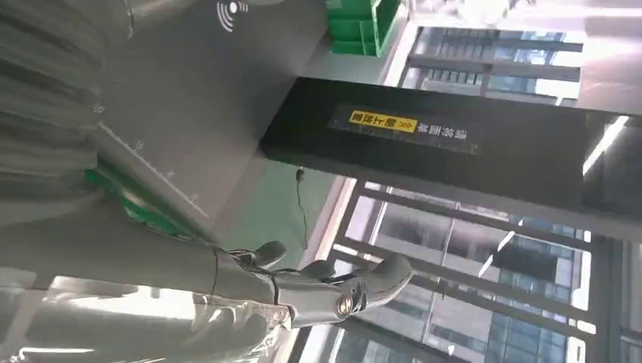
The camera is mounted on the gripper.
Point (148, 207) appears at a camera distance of 35.9 cm.
